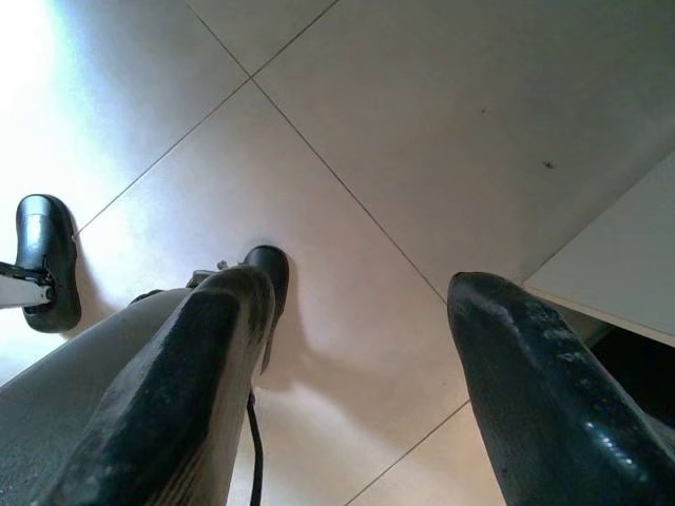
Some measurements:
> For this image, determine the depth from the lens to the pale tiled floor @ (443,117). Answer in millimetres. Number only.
598
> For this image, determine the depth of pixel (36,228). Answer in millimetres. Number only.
586
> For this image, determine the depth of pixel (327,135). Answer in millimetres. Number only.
598
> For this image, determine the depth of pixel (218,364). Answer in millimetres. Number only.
62
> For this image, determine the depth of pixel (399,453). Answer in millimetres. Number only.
654
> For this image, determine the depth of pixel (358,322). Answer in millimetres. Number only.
630
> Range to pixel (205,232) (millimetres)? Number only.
610
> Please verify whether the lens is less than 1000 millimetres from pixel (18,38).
Yes
